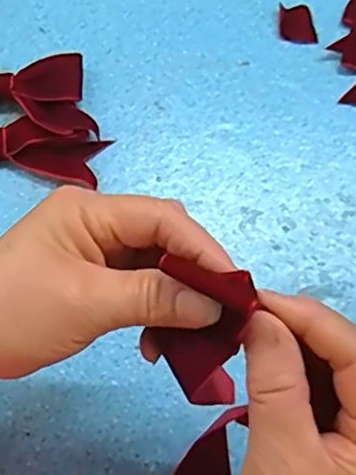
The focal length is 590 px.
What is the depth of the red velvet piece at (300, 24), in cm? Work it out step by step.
Edge pixels: (277, 27), (314, 27)
True span ≈ 3.0 cm
Span in the image = 314 - 277 = 37 px
Depth = focal length · true span / span in the image = 590 · 3.0 / 37 = 47.8 cm
